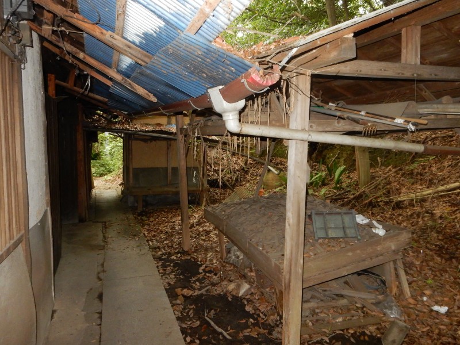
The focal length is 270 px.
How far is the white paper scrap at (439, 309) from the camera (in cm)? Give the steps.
Edge pixels: (431, 307), (448, 309)
True size: about 28.7 cm
Size in the image = sqrt((448 - 431)^2 + (309 - 307)^2) = 17 px
Depth = focal length * true size / size in the image = 270 * 28.7 / 17 = 455.8 cm
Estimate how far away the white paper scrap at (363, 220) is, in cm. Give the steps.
Edge pixels: (355, 214), (369, 222)
True size: about 26.9 cm
Size in the image = sqrt((369 - 355)^2 + (222 - 214)^2) = 16 px
Depth = focal length * true size / size in the image = 270 * 26.9 / 16 = 453.9 cm
